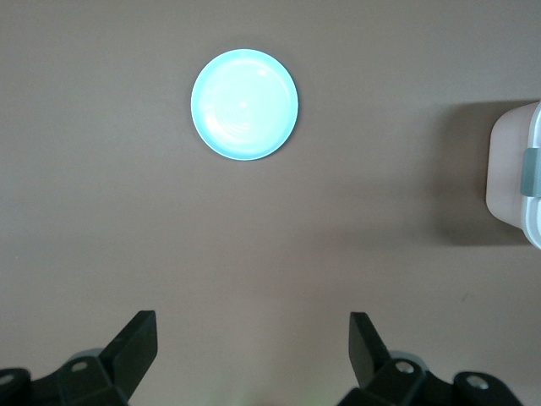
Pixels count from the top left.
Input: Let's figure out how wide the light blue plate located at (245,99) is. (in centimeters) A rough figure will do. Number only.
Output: 18
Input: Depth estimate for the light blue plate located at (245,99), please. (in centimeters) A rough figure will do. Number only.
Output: 57
